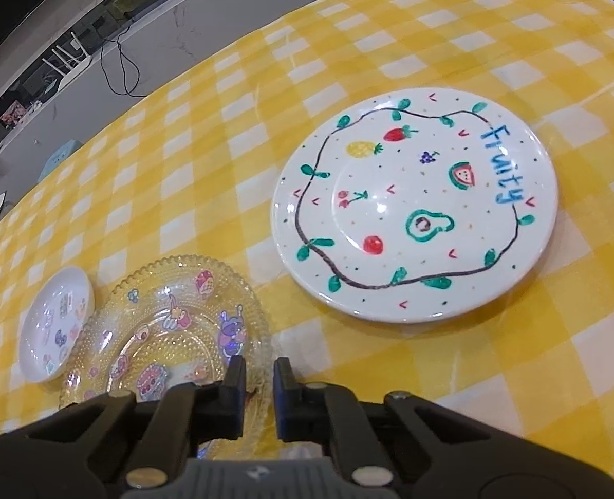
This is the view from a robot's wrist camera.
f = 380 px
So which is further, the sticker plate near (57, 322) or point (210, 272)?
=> The sticker plate near (57, 322).
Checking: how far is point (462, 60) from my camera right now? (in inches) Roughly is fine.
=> 9 inches.
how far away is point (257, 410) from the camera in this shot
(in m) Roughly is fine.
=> 0.13 meters.
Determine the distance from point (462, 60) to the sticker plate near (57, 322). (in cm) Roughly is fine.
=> 34 centimeters.
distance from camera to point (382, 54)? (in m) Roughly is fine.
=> 0.26 meters.
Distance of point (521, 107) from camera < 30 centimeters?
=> Yes.
